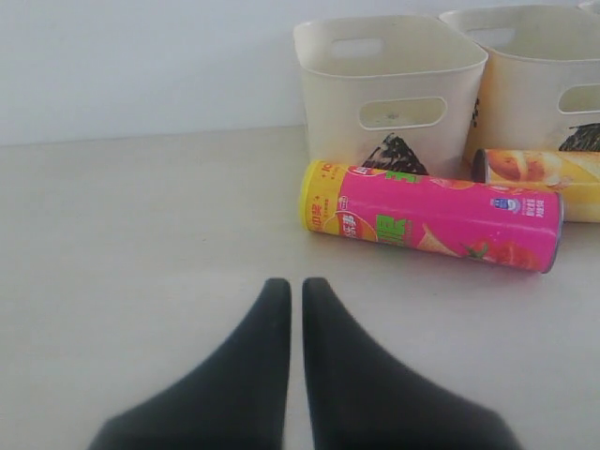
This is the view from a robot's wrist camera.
Give the depth of the spot at (46, 305) relative to the camera. Use mm.

Its depth is about 392 mm.

Give the depth of the magenta tube at (431, 216) relative to the camera. Use mm.

Its depth is about 380 mm.

Give the depth of the spot at (92, 30) relative to the camera. Use mm.

Its depth is about 608 mm.

Give the depth of the spot at (397, 99) relative to the camera. Use mm.

Its depth is about 415 mm.

